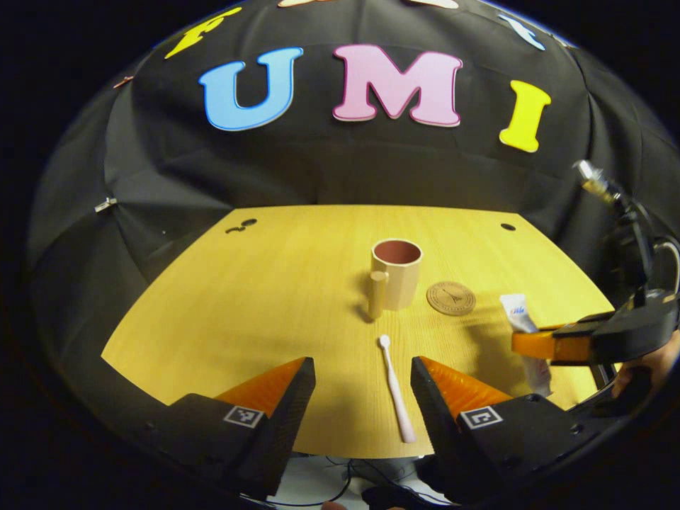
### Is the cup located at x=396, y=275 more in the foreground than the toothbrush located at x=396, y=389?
No

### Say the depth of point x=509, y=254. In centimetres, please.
46.5 centimetres

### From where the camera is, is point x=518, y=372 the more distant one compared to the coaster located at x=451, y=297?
No

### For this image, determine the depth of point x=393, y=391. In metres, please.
0.226 metres

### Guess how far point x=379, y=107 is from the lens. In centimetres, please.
48.7 centimetres

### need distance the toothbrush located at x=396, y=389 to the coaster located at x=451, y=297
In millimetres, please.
217 millimetres

